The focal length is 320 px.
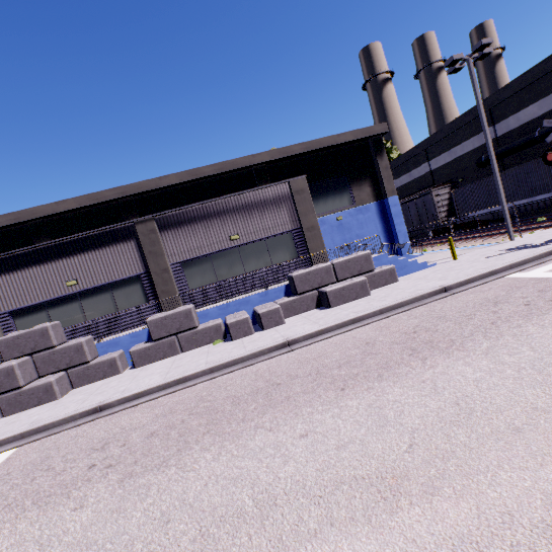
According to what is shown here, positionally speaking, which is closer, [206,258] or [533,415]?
[533,415]

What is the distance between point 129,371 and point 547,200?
27.0 meters

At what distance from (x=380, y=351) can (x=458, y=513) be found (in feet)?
16.1

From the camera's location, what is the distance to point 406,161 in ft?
137

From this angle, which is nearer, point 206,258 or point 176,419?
point 176,419

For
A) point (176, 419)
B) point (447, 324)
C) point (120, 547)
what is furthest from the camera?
point (447, 324)

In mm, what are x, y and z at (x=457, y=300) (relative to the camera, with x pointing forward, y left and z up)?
(10402, -5831, -801)

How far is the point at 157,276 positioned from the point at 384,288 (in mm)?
10847

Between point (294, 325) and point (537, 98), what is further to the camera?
point (537, 98)

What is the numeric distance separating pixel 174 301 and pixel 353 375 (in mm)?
11287

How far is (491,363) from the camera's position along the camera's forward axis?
5819 millimetres

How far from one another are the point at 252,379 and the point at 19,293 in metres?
13.1

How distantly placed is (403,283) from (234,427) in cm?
1100

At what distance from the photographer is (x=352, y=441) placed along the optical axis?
474 centimetres

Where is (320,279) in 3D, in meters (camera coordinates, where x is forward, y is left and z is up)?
(14.77, -2.03, -0.17)

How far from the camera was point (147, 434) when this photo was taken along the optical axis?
7.17m

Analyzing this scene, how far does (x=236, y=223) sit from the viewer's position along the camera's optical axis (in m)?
16.8

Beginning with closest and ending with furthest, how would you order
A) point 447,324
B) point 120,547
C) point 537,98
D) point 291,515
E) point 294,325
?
point 291,515 → point 120,547 → point 447,324 → point 294,325 → point 537,98

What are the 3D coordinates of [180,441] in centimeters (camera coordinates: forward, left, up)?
(636, 190, -330)

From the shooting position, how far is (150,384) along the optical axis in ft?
33.6

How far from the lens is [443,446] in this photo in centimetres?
409

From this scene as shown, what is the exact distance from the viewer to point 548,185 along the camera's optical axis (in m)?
21.4

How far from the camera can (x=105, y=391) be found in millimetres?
11035
